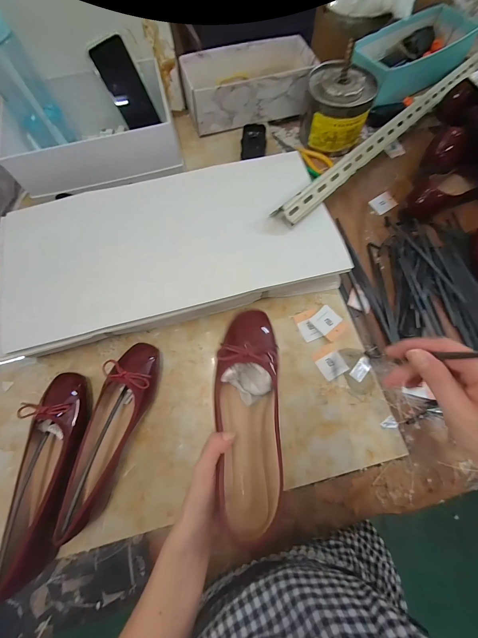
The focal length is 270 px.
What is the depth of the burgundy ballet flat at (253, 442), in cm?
31.4
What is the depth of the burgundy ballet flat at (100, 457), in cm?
39.7
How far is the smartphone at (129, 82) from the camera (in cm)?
54.1
